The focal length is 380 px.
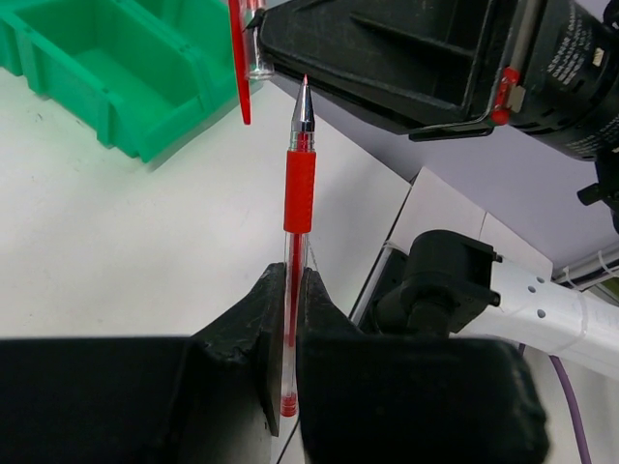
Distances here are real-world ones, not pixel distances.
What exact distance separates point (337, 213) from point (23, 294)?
34.2 cm

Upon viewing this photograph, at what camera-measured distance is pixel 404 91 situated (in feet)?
0.444

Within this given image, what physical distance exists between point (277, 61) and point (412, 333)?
0.934ft

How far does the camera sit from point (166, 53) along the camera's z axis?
42.9cm

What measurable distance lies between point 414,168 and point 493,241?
16.9 centimetres

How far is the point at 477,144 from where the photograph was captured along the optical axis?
55.4 centimetres

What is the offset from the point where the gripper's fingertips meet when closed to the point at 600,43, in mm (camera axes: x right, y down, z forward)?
(132, -100, 13)

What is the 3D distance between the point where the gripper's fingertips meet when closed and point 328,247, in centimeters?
31.7

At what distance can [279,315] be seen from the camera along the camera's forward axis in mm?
102

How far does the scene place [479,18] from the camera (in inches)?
5.45

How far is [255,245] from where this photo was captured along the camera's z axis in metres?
0.427

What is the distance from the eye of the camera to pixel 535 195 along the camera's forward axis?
22.26 inches

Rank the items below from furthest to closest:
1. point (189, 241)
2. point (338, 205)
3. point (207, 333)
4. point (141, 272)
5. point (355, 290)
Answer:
point (338, 205) → point (355, 290) → point (189, 241) → point (141, 272) → point (207, 333)

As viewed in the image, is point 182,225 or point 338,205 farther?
point 338,205

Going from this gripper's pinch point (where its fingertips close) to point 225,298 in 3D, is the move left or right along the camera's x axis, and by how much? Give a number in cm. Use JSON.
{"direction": "left", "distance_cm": 7.8}

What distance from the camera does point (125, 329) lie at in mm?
330

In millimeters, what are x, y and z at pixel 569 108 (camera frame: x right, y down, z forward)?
(121, -59, 175)

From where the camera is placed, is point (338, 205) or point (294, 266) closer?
point (294, 266)

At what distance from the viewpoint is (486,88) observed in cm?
13.5

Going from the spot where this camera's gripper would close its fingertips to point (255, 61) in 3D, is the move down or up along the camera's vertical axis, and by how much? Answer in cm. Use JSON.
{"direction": "up", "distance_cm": 7.6}

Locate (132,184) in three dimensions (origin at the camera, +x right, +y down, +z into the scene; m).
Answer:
(-0.190, -0.055, 0.405)

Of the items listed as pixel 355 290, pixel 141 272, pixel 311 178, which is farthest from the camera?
pixel 355 290

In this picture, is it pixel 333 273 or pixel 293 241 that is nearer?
pixel 293 241

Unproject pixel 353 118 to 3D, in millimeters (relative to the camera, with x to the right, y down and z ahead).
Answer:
(70, -186, 603)

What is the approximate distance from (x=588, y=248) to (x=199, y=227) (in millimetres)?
575

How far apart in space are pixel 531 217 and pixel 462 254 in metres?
0.337

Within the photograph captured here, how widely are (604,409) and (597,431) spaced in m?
0.041
